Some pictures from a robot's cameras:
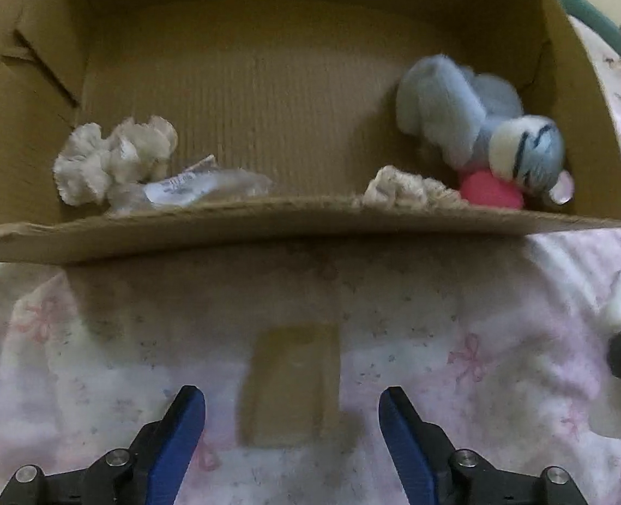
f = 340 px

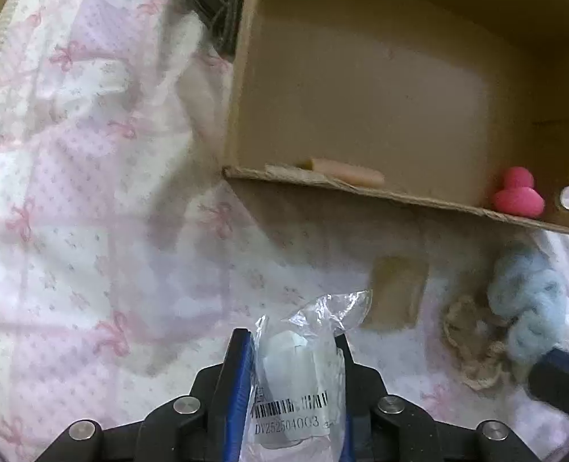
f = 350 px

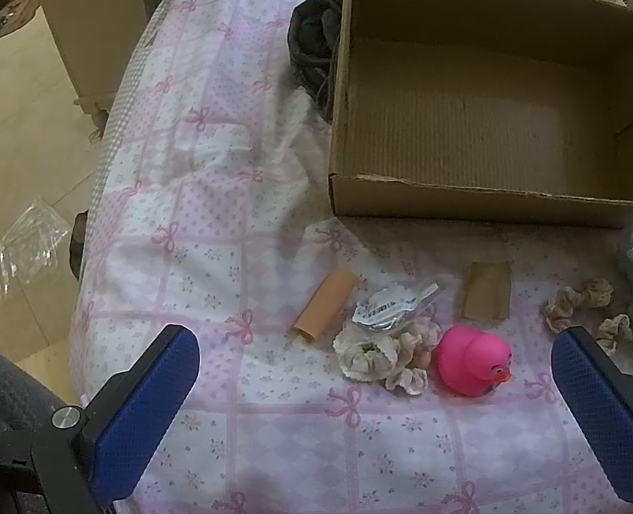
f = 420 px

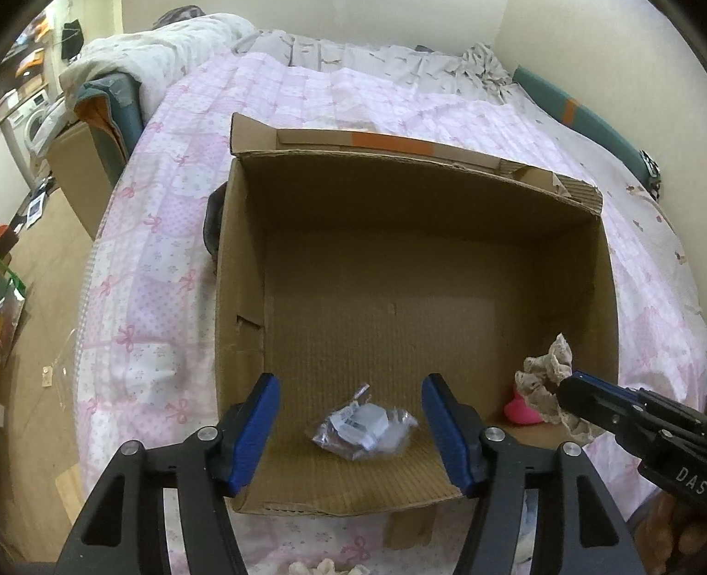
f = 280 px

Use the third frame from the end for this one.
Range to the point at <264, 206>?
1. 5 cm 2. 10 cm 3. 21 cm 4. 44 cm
3
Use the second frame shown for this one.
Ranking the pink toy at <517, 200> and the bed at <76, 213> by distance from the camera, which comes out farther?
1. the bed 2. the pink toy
2
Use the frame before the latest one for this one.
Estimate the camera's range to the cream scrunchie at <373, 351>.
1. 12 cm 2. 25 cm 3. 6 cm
2
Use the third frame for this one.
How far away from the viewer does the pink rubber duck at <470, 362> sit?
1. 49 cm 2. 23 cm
2
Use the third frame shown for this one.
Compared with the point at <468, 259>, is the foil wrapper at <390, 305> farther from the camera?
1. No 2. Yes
1
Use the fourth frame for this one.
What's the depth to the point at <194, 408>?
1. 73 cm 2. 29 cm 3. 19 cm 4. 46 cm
3
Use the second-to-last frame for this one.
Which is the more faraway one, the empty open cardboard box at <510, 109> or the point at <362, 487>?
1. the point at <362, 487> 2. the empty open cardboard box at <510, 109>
2
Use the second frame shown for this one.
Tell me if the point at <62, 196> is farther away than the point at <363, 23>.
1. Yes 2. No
2
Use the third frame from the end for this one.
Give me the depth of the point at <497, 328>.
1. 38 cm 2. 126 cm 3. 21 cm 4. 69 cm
3
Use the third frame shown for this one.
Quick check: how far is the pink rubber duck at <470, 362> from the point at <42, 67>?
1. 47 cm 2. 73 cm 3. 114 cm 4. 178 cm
4
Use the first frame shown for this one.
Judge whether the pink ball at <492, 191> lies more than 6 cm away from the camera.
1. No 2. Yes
2
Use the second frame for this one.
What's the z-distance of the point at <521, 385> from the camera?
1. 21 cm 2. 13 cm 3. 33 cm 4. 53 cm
1
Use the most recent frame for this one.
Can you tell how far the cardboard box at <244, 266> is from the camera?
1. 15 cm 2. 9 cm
1
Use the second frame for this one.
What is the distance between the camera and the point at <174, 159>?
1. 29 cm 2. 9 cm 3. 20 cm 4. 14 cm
3
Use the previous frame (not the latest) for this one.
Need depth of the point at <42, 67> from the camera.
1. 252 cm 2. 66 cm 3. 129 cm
3
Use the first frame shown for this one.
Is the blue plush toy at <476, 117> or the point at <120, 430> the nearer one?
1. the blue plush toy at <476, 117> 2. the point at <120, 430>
2
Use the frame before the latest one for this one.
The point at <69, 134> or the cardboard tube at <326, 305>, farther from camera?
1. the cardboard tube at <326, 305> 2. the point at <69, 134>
2
